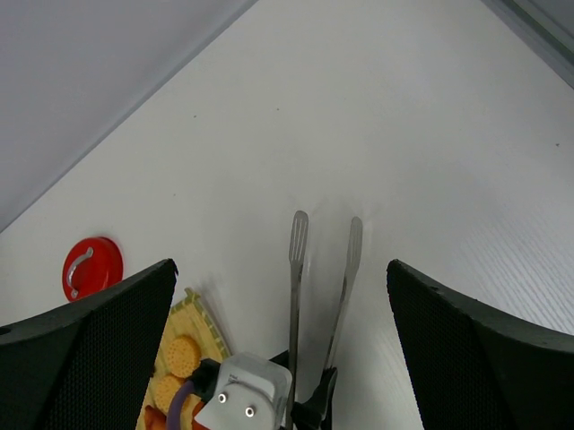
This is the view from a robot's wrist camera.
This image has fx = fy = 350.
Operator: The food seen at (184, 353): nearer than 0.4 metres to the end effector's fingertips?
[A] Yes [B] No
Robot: [A] Yes
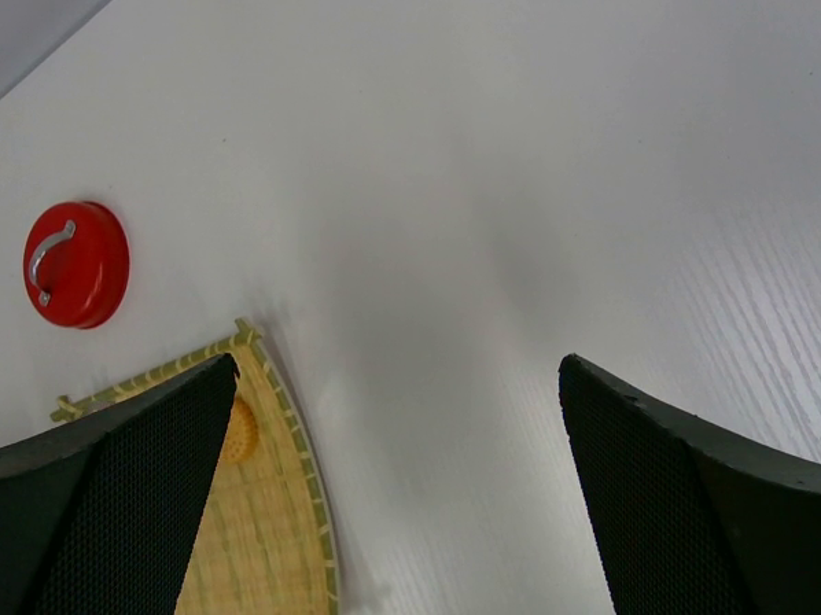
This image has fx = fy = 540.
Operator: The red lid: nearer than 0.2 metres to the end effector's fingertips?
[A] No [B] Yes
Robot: [A] No
